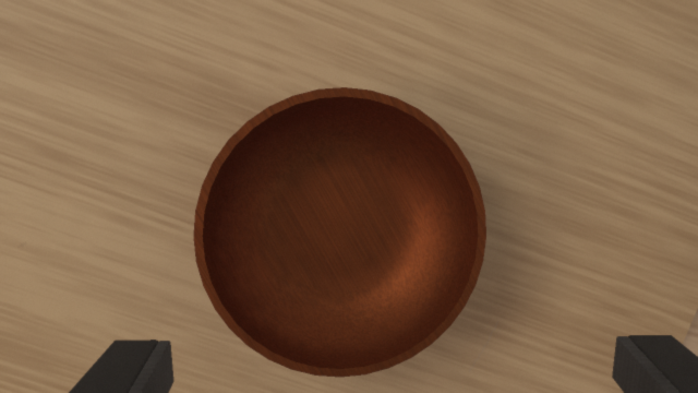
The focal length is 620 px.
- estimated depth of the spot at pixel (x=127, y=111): 229 millimetres
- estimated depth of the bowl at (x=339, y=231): 237 millimetres
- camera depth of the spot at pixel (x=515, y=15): 236 millimetres
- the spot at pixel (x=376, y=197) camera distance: 236 millimetres
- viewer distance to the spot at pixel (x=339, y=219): 236 millimetres
